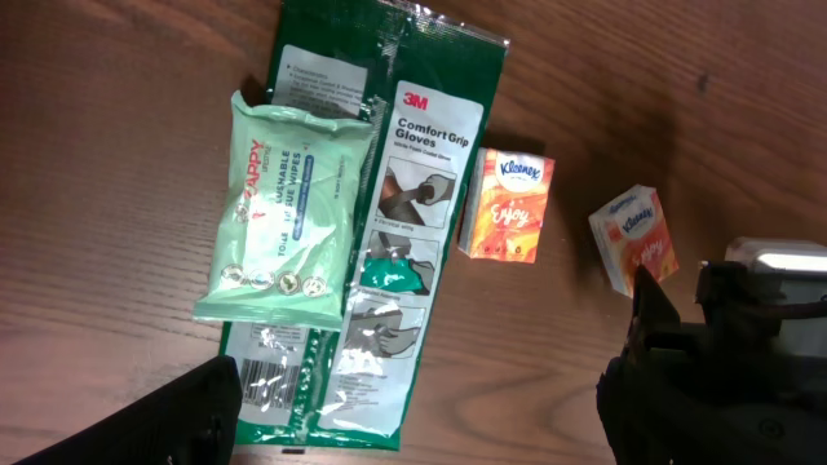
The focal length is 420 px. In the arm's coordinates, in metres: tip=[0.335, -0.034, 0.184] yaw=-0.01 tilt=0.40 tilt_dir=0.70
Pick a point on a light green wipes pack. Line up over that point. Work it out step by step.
Light green wipes pack: pixel (297, 153)
Spot straight below the gripper: (333, 238)
Gap right in the picture ~ -0.017 m
Gap up in the picture ~ 0.049 m
Picture right, in the arm's axes = (cos(yaw), sin(yaw)) = (cos(-0.01), sin(-0.01)) = (1.000, -0.010)
Picture up, in the arm's axes = (-sin(yaw), cos(yaw)) = (0.010, 1.000)
Move = gap right * picture right + gap up * picture up = -0.017 * (1.000, -0.010) + 0.049 * (0.010, 1.000) = (-0.017, 0.049) m
New position = tip + move = (0.335, -0.034) + (-0.017, 0.049) = (0.318, 0.015) m
Distance to move = sqrt((-0.017)**2 + 0.049**2) = 0.052 m
Lined up to begin with (within 0.02 m)? 0.052 >= 0.02, so no
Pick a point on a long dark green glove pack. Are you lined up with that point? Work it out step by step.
Long dark green glove pack: pixel (380, 63)
Spot straight below the gripper: (333, 238)
Gap right in the picture ~ 0.033 m
Gap up in the picture ~ 0.101 m
Picture right, in the arm's axes = (cos(yaw), sin(yaw)) = (cos(-0.01), sin(-0.01)) = (1.000, -0.010)
Picture up, in the arm's axes = (-sin(yaw), cos(yaw)) = (0.010, 1.000)
Move = gap right * picture right + gap up * picture up = 0.033 * (1.000, -0.010) + 0.101 * (0.010, 1.000) = (0.034, 0.101) m
New position = tip + move = (0.335, -0.034) + (0.034, 0.101) = (0.369, 0.067) m
Distance to move = sqrt(0.034**2 + 0.101**2) = 0.107 m
Lined up (within 0.02 m)? 0.107 >= 0.02, so no
